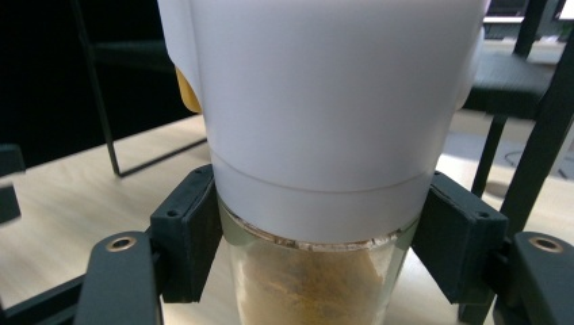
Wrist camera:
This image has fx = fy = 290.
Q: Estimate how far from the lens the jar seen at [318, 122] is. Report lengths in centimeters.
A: about 5.2 centimeters
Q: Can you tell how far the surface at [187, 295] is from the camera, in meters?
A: about 0.075 meters
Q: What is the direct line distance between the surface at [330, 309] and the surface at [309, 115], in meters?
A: about 0.050 meters
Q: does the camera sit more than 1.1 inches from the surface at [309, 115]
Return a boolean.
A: true
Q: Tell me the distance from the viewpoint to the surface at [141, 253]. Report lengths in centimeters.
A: about 6.4 centimeters
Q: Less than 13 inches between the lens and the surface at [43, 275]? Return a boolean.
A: true
